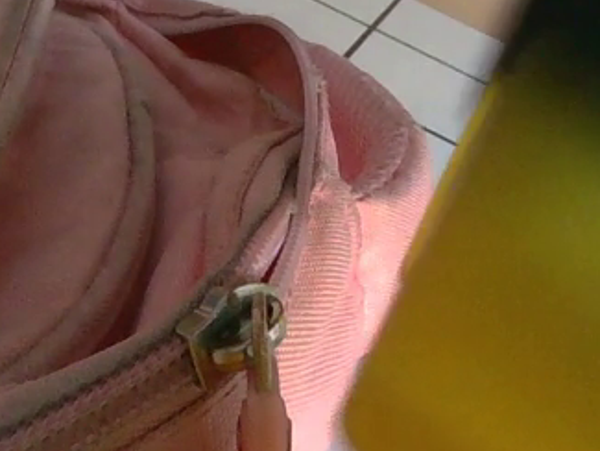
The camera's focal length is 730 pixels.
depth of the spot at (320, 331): 0.12 m.
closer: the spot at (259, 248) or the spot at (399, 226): The spot at (259, 248).
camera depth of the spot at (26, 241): 0.13 m.
